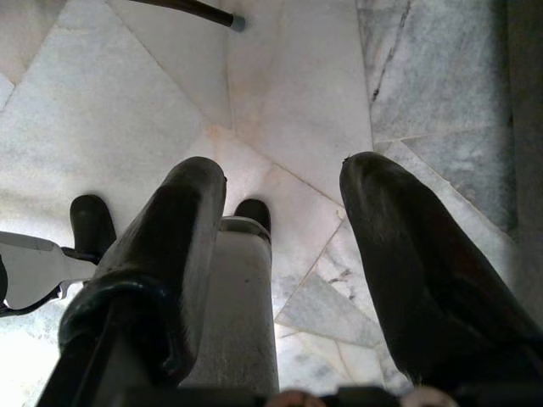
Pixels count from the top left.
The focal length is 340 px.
Between the spot at pixel (349, 186) and the spot at pixel (47, 291), which is nearer the lens? Answer in JSON.
=> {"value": "spot at pixel (349, 186)"}
Is the spot at pixel (321, 37) in excess of 40 cm from the lens? Answer in JSON.
=> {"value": true}
What's the camera depth reading for the spot at pixel (430, 394)? (Unit: centimetres) Answer in JSON.
=> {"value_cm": 6.2}
Depth check: which is nearer the camera, the spot at pixel (523, 379) or the spot at pixel (11, 56)? Answer in JSON.
=> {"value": "spot at pixel (523, 379)"}
From this vantage point, how far off is the spot at pixel (198, 47)? (Unit: centimetres) Answer in JSON.
=> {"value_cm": 62.0}
Estimate, in the real 3D scene, the distance from the spot at pixel (11, 56) to the spot at pixel (198, 47). (Unit: centimetres) Answer in JSON.
=> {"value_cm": 34.6}
What distance is there between the spot at pixel (430, 394) and the spot at pixel (349, 186)? (Unit: centimetres) Answer in JSON.
=> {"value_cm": 5.2}
